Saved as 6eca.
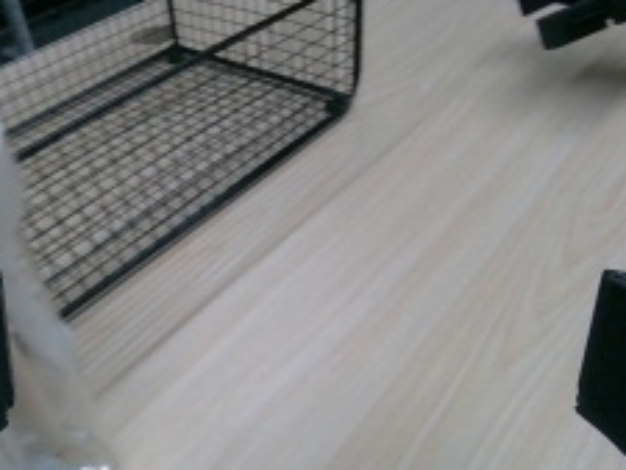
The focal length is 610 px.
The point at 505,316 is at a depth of 12 in.
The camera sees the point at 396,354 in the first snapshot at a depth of 12 in.
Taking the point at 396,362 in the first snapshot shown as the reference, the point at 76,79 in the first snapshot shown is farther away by 10 in.
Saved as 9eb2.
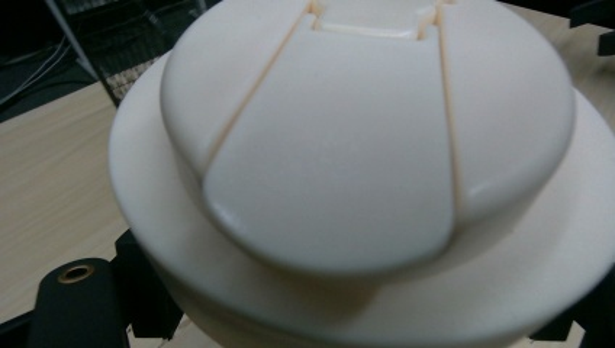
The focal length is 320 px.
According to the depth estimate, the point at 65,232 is 10 in from the camera.
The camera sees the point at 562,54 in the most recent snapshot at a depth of 16 in.
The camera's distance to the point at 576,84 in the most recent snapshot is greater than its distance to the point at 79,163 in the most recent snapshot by 2 in.
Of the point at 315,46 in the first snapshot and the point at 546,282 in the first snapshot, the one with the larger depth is the point at 315,46 in the first snapshot.
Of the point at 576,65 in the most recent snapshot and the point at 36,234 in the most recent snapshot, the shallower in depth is the point at 36,234 in the most recent snapshot.
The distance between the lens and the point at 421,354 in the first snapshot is 12 in.
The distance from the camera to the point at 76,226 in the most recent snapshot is 10 in.
